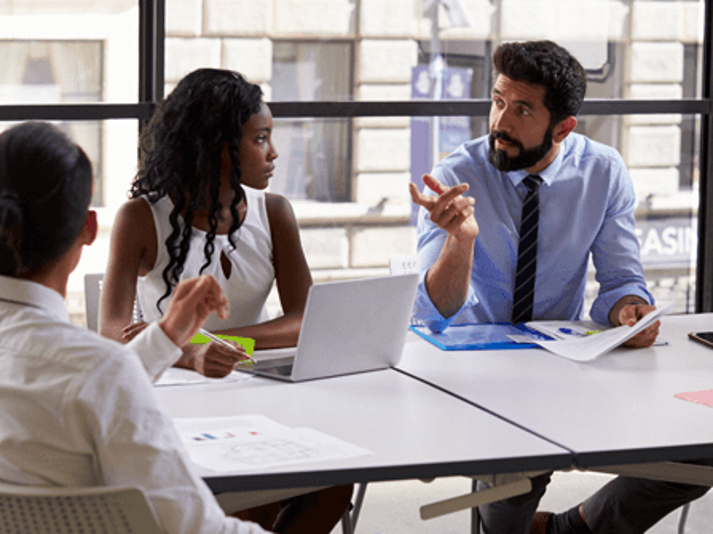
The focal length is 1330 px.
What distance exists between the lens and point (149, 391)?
5.18 feet

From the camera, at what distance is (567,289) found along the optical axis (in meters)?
3.29

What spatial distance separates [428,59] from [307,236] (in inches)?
38.5

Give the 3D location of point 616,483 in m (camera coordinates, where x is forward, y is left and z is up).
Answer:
(2.98, -0.59, -0.49)

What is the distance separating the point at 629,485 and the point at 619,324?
14.4 inches

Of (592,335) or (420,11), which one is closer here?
(592,335)

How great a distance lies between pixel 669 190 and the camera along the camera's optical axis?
6262 mm

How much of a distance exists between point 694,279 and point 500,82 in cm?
257

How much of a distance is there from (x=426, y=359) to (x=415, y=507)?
1.36m

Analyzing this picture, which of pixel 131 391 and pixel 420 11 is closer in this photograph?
pixel 131 391

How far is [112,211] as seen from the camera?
5896mm

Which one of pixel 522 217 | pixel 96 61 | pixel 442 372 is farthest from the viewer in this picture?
pixel 96 61

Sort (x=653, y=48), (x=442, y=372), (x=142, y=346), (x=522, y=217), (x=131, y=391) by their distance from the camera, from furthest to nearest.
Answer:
(x=653, y=48) → (x=522, y=217) → (x=442, y=372) → (x=142, y=346) → (x=131, y=391)

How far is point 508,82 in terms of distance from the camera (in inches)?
126

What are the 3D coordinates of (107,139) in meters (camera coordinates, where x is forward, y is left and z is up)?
(5.20, 0.96, 0.49)

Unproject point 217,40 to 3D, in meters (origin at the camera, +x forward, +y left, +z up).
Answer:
(5.86, 0.61, 0.99)

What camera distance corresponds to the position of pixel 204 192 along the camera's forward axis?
2.82m

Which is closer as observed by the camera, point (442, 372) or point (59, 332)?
point (59, 332)

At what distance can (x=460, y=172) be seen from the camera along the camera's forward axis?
3.25 m

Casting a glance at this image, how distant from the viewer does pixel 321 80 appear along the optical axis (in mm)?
5481

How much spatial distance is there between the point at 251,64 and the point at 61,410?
4636mm

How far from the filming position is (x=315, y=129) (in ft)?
18.3

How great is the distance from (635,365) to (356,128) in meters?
2.77
